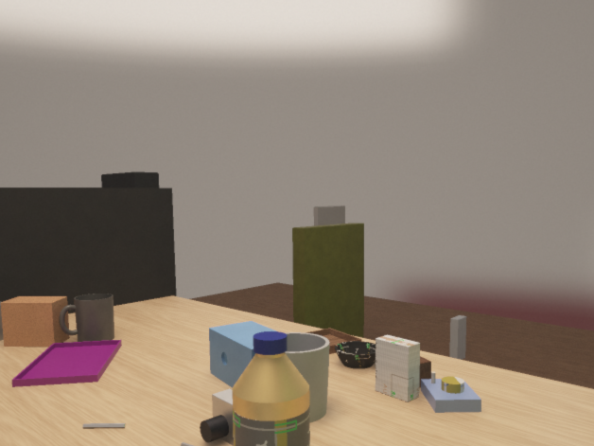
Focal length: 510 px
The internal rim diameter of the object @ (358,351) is 2.7 inches.
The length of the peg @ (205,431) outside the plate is 0.9 inches.
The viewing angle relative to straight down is 87 deg.
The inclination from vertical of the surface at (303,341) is 1 deg.
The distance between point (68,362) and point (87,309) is 5.2 inches.
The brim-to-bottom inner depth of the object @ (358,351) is 0.8 inches.
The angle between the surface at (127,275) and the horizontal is 90 deg.
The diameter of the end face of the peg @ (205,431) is 1.0 inches.
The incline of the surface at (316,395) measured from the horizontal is 87 deg.
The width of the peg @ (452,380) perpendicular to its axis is 1.2 inches.
